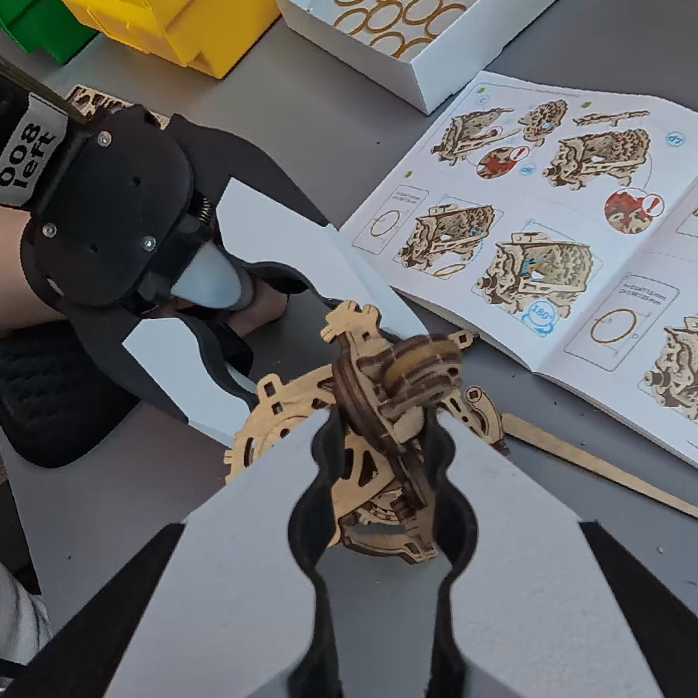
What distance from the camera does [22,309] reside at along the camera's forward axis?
0.37m

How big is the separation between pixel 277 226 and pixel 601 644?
0.18 meters

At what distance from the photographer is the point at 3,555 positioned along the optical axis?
0.49 meters

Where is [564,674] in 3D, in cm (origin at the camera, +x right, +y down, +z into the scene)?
(2.7, 4.1, 6.0)

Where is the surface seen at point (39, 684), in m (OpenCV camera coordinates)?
(-0.038, 0.042, 0.065)

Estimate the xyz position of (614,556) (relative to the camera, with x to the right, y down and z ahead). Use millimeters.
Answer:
(42, 33, 80)

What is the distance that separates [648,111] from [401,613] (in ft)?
0.84

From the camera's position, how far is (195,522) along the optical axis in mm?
93

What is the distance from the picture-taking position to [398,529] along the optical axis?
0.22 metres

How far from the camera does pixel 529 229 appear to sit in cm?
26.8

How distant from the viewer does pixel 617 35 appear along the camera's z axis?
1.076 ft

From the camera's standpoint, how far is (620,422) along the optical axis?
21.5 centimetres

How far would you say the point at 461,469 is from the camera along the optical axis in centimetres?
10.5

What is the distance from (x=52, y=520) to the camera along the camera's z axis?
32.7cm
